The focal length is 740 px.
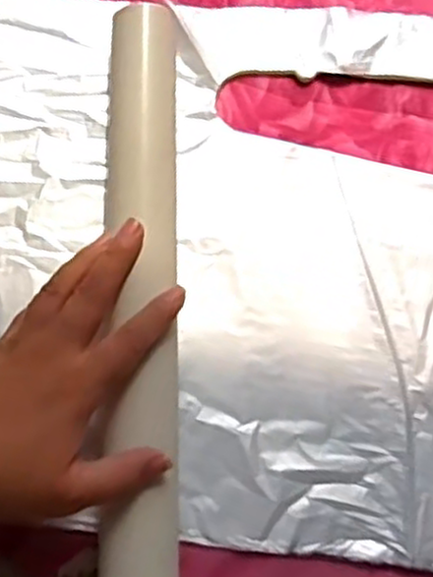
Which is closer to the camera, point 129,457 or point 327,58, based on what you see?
point 129,457

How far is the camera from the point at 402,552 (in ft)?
1.314

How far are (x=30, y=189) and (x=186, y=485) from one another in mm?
186

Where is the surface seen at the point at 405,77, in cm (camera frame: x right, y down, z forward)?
(11.3, -12.9, 45.6)

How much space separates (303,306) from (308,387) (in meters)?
0.044

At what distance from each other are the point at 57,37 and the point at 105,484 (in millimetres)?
267

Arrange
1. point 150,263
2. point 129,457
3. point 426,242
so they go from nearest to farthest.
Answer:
point 129,457, point 150,263, point 426,242

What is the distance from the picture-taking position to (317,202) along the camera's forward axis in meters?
0.438

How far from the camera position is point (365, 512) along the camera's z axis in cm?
40.6

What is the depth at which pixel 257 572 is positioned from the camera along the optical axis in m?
0.398

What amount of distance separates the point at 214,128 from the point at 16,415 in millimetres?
205

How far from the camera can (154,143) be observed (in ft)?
1.346

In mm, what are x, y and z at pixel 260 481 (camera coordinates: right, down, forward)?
(21, 98, 401)

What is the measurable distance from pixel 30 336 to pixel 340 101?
236mm

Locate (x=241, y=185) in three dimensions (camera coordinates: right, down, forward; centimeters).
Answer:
(1.4, -6.1, 43.3)

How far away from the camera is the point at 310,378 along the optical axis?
1.372 feet

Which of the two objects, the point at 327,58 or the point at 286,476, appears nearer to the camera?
the point at 286,476

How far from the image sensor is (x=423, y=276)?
1.418 ft

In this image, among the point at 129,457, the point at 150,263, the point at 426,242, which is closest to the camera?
the point at 129,457

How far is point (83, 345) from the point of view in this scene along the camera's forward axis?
1.177 ft

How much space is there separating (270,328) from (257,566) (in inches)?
4.76

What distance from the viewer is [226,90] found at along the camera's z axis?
1.471ft
